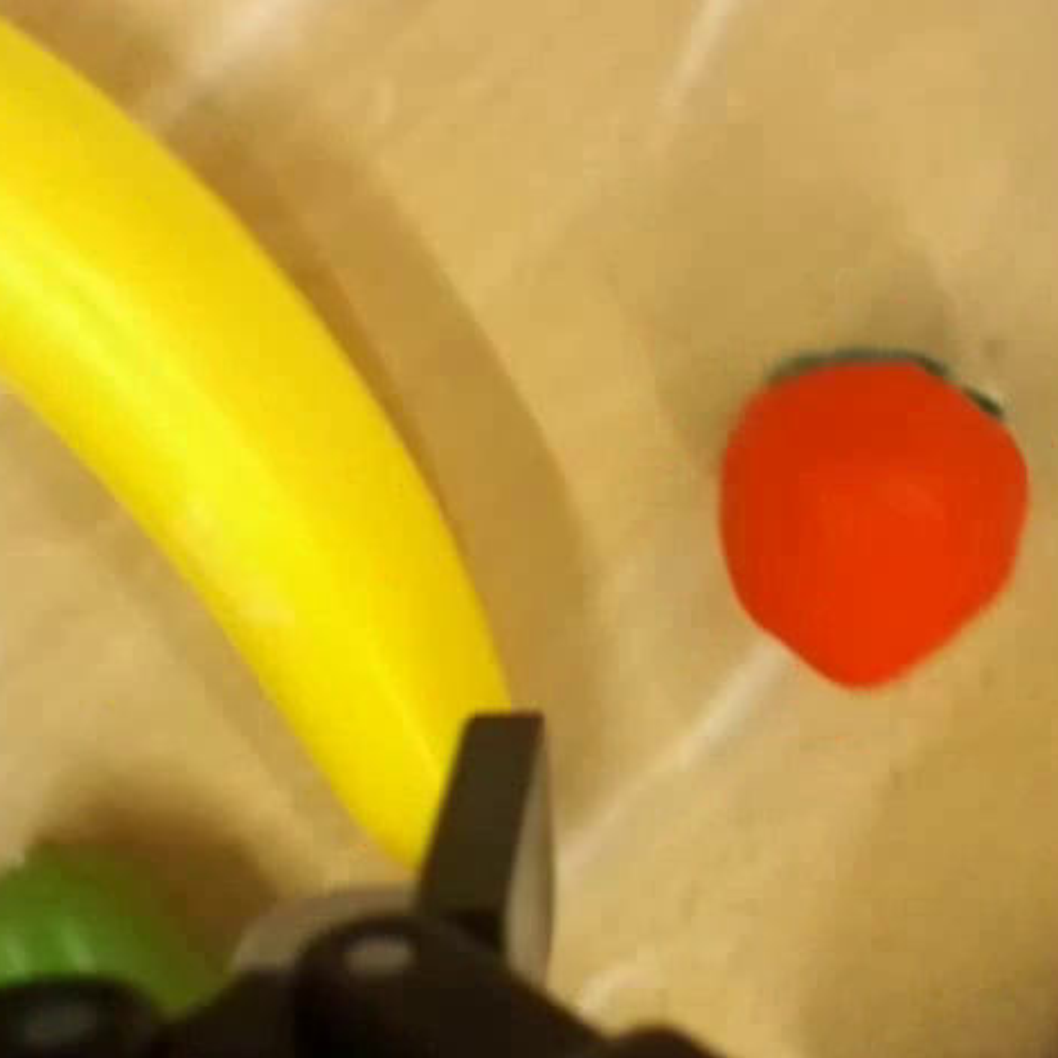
The red strawberry has a depth from the camera of 9.2 inches.
The estimated width of the red strawberry is 1.8 inches.
